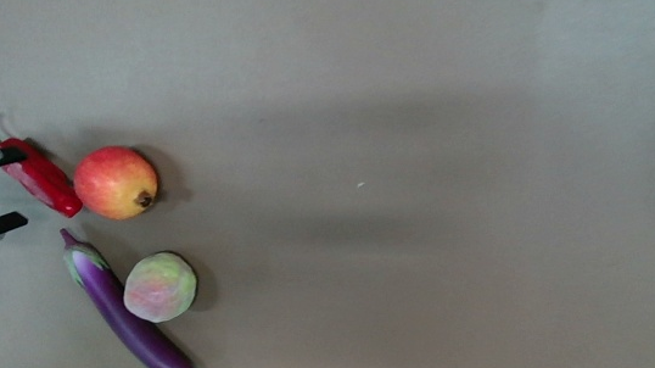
In terms of distance to the camera, which is greater: the fruit seen at (116, 182) or the eggplant? Answer: The eggplant.
teleop here, will the fruit seen at (116, 182) fit between the pads at 15 cm open? Answer: Yes.
